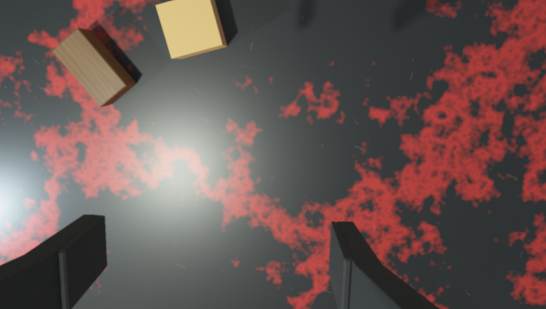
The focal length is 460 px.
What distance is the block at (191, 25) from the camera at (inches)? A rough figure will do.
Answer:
15 in
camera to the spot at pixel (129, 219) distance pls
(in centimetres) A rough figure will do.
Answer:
45 cm
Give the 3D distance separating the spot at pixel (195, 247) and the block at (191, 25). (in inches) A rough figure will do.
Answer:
8 in
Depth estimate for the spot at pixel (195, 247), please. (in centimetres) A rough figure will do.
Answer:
46 cm
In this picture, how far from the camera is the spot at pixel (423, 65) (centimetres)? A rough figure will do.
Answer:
43 cm
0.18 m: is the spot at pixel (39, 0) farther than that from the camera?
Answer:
Yes
